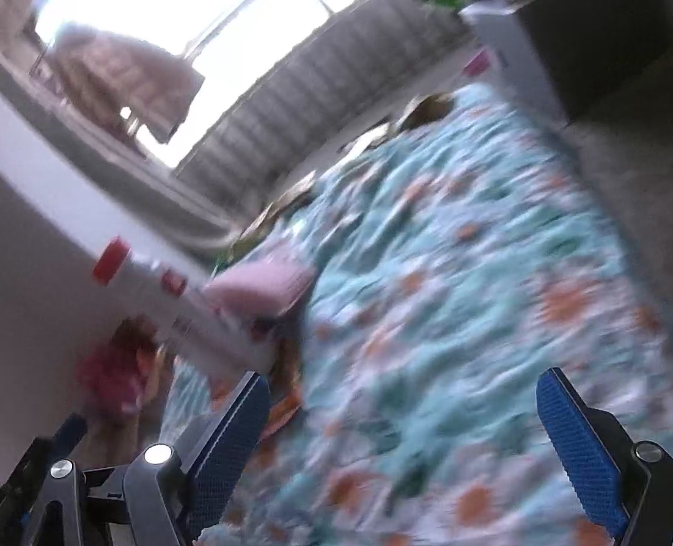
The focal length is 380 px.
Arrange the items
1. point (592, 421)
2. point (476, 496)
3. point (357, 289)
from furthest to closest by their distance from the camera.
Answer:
point (357, 289) → point (476, 496) → point (592, 421)

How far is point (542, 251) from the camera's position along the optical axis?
21.9 cm

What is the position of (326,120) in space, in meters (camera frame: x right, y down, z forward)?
(-0.094, -0.990, 2.311)

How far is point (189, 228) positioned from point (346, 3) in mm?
1564

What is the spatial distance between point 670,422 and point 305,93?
2.422 m

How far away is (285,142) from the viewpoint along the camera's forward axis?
7.860 feet

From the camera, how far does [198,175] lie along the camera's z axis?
2487 mm

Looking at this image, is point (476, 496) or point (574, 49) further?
point (574, 49)

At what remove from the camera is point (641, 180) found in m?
0.662

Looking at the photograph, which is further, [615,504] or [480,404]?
[480,404]

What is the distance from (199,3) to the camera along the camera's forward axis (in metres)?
1.744

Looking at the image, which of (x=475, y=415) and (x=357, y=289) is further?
(x=357, y=289)

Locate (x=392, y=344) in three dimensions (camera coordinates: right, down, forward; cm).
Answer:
(4.0, 5.2, 26.6)

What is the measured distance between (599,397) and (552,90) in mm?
1073

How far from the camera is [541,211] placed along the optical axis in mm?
237

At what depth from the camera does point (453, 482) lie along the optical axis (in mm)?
177

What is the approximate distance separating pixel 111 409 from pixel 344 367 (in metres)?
1.221

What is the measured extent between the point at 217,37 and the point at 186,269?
147.8 centimetres

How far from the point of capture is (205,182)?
2.522m

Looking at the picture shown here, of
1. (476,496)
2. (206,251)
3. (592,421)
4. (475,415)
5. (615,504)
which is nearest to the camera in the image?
(615,504)

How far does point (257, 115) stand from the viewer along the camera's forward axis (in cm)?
225.2

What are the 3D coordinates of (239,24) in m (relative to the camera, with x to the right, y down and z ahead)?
(-0.655, -1.479, 1.859)

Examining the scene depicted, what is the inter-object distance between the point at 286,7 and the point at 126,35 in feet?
3.123
